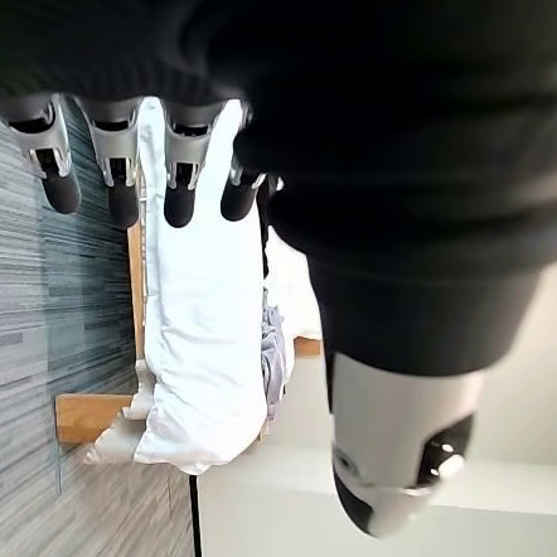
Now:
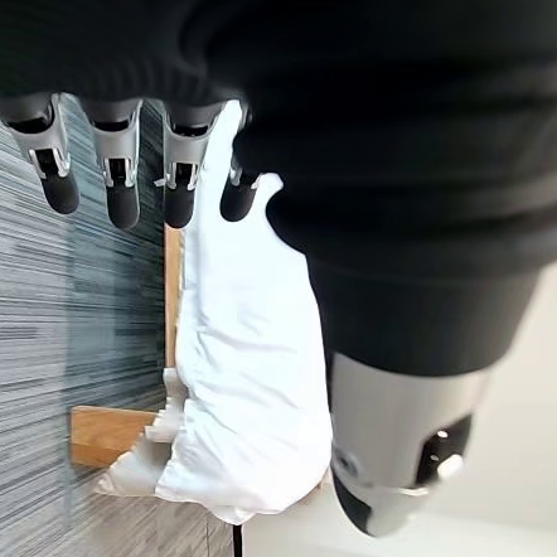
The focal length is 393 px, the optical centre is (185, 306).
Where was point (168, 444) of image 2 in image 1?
[143, 420]
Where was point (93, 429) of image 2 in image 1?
[77, 412]
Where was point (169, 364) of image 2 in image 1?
[139, 357]
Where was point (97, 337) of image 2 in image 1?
[71, 333]
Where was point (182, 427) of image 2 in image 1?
[153, 406]
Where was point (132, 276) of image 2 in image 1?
[96, 275]
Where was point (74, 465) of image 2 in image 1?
[61, 443]
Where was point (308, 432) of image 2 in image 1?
[248, 402]
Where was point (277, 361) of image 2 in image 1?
[225, 350]
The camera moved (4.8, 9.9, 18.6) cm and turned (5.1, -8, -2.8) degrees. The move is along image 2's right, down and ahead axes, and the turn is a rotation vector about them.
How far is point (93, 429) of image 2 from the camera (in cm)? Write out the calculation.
Same point in image 1: (77, 412)
Lens distortion: small
With the camera's turn undone = (77, 412) rotated by (-5.1, 8, 2.8) degrees = (126, 443)
Parallax in x = 126 - 93 = 33 px
Pixels from centre = 126 - 185 = -59 px
Depth = (focal length * move right - pixels from centre * move ahead) / parallax = (393 * 4.8 - (-59) * 18.6) / 33 = (1886.4 - (-1097.4)) / 33 = 2983.8 / 33 = 90.4 cm
